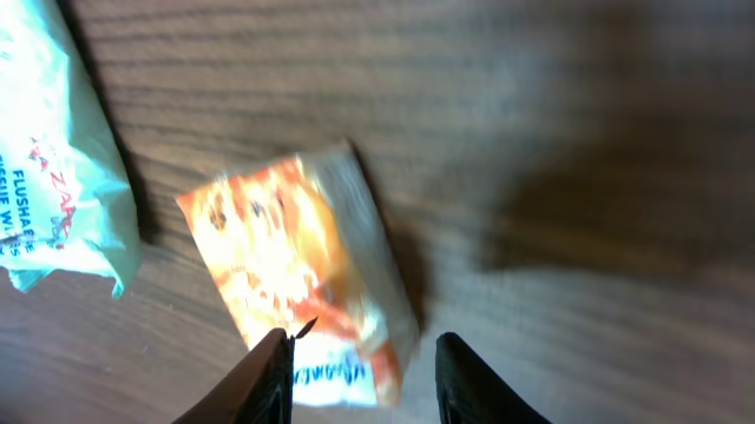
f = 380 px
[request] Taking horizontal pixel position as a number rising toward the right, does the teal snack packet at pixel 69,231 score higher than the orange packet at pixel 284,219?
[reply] No.
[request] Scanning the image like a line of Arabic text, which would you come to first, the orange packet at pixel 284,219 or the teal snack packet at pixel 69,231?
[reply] The orange packet.
